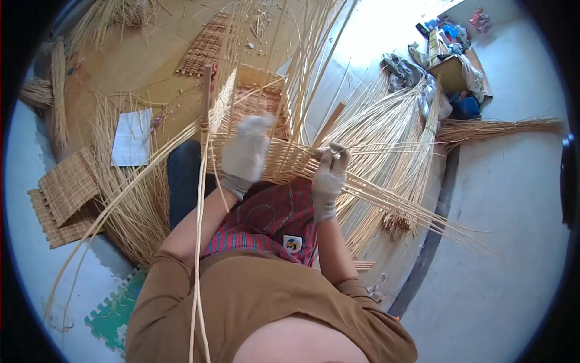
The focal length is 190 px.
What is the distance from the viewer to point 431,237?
3.927 feet

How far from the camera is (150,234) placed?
64.3 centimetres

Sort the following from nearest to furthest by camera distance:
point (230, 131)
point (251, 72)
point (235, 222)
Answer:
1. point (230, 131)
2. point (235, 222)
3. point (251, 72)

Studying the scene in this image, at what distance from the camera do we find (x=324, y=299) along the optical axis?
220 mm

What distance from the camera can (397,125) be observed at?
3.803 ft

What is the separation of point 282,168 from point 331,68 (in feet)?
3.208

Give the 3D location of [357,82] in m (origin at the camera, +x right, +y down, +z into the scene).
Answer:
(0.462, -0.687, 1.107)

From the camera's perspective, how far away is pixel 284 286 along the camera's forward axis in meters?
0.225

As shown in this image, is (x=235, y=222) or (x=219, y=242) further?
(x=235, y=222)

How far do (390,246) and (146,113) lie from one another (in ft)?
5.653

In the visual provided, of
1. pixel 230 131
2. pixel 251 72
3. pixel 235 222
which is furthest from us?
pixel 251 72

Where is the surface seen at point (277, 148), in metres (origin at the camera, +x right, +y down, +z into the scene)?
(-0.035, -0.084, 0.466)

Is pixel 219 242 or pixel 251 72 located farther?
pixel 251 72

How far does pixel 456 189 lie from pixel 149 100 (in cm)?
234.3

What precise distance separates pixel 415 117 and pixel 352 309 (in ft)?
5.264

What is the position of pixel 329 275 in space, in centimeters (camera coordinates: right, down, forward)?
(9.4, 23.0, 40.5)

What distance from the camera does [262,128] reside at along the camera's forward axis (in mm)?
331

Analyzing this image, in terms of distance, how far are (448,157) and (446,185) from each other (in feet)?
0.991

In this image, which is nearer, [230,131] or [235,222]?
[230,131]

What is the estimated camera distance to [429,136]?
1224 millimetres

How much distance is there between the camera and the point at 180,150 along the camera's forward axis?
42.5 centimetres

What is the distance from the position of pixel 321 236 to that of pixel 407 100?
144.0 cm

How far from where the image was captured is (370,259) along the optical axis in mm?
1074
